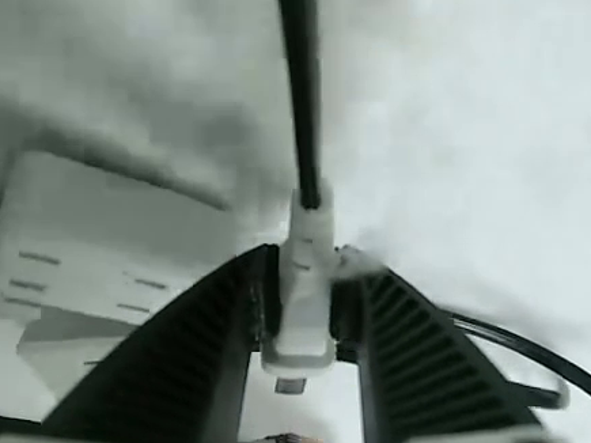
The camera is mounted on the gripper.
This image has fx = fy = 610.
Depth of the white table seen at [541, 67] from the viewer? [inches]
4 in
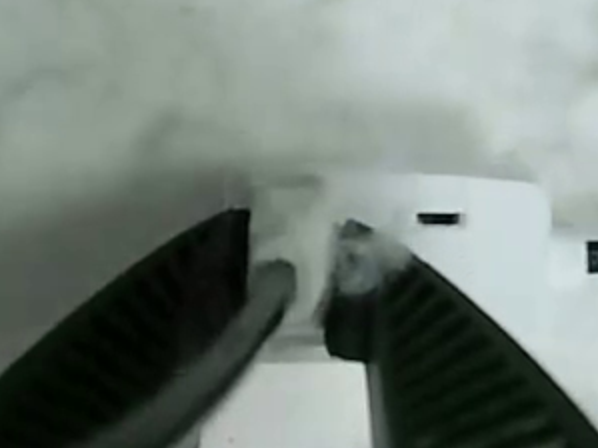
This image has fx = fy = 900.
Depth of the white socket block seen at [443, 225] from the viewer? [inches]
5 in
